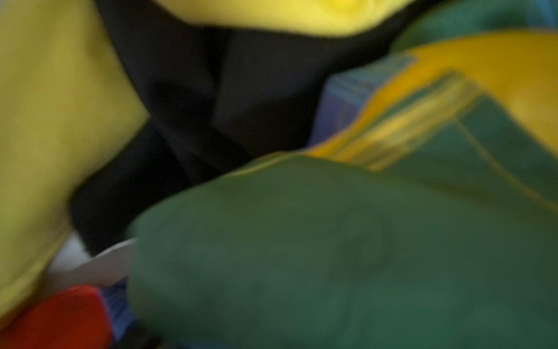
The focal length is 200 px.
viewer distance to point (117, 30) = 6.4 centimeters
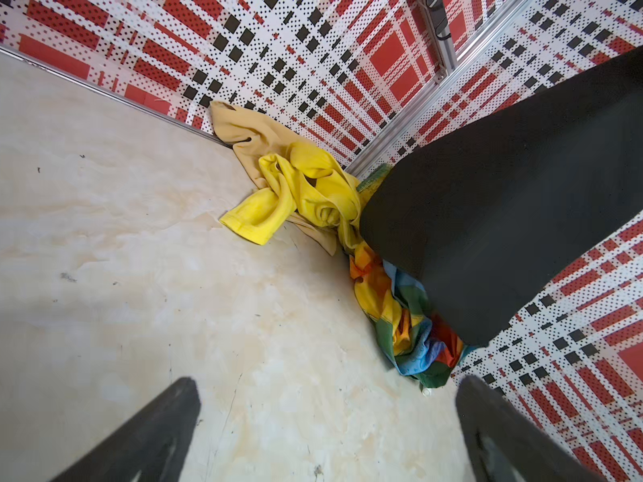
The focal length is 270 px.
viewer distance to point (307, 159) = 54.3 centimeters
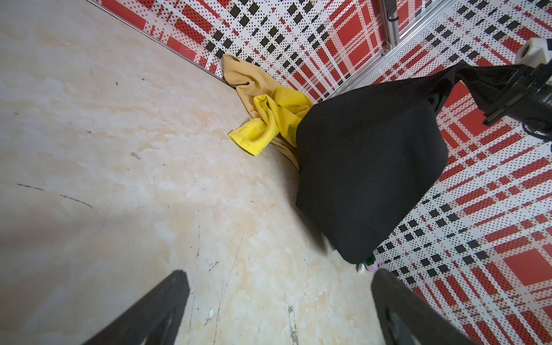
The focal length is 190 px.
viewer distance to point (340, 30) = 60.0 centimeters
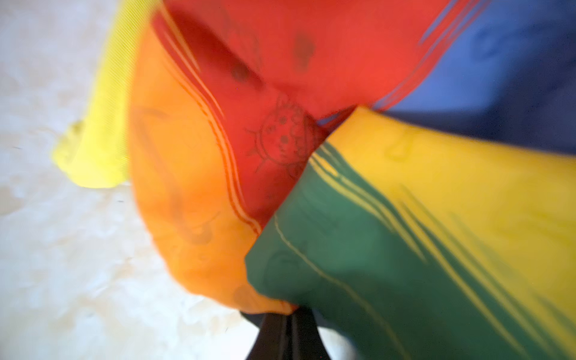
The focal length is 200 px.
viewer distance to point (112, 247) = 15.9 centimeters
